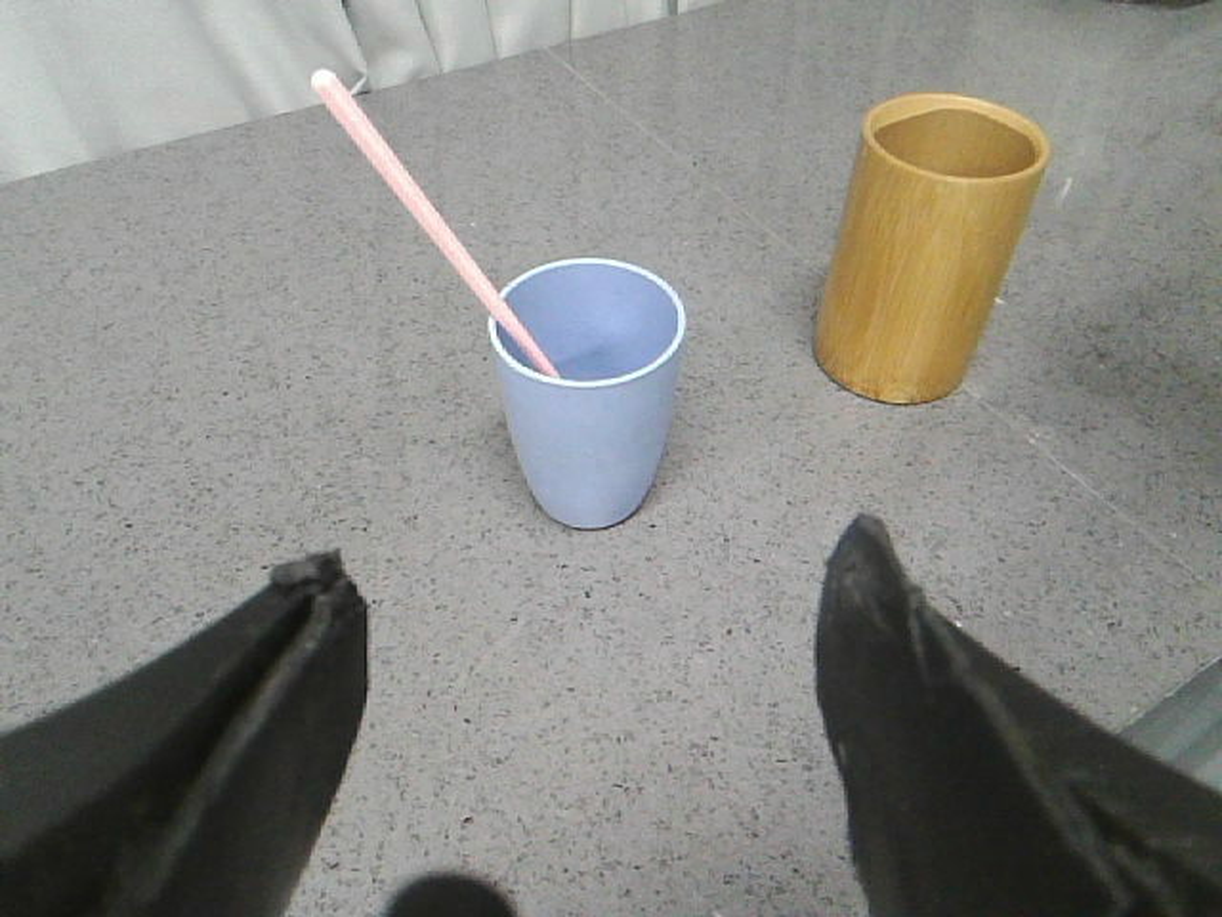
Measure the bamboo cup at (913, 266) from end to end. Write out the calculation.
Physical size ≈ 14.9 cm
Edges: (870, 396), (969, 98)
Size in pixels = √((969 - 870)² + (396 - 98)²) = 314 px
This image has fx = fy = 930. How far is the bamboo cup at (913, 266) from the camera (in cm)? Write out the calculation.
Depth = focal length · physical size / size in pixels = 930 · 14.9 / 314 = 44.1 cm
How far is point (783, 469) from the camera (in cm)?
45.5
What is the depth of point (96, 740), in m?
0.07
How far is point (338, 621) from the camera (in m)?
0.10
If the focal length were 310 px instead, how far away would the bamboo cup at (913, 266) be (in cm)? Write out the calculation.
Depth = focal length · physical size / size in pixels = 310 · 14.9 / 314 = 14.7 cm
